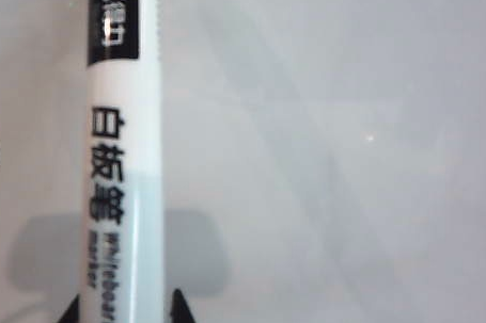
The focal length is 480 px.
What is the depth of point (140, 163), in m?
0.086
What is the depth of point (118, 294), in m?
0.079
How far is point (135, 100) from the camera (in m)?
0.089
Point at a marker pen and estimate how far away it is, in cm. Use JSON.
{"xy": [121, 126], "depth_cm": 8.7}
